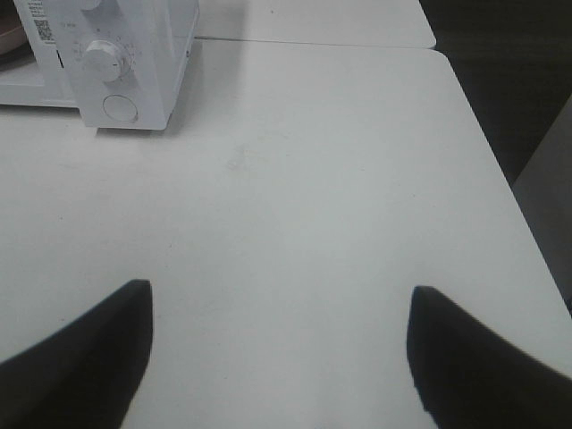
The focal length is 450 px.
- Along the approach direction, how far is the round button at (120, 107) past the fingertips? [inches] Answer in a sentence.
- Depth-wise, along the approach, the round button at (120, 107) lies in front of the fingers by 15.9 inches.
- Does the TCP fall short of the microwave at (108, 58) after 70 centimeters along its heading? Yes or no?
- no
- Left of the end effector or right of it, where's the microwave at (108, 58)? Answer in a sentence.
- In this image, the microwave at (108, 58) sits on the gripper's left.
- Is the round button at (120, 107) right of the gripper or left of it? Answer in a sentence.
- From the hand's current position, the round button at (120, 107) is to the left.
